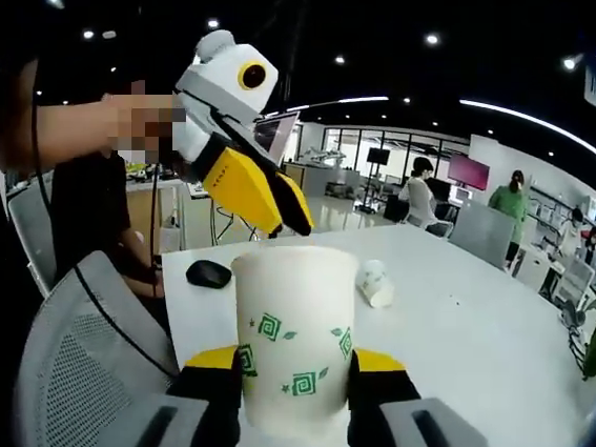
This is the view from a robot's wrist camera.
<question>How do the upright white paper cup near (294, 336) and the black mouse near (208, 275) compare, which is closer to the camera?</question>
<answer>That would be the upright white paper cup.</answer>
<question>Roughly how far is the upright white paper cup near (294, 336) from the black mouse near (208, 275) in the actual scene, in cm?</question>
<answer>It's about 38 cm.</answer>
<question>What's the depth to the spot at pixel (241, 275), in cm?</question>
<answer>Around 9 cm.</answer>
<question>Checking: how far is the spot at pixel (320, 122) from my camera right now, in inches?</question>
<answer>Close to 221 in.</answer>
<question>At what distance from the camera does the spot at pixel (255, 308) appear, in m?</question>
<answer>Roughly 0.08 m.</answer>
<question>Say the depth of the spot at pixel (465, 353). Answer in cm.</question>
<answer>Close to 27 cm.</answer>
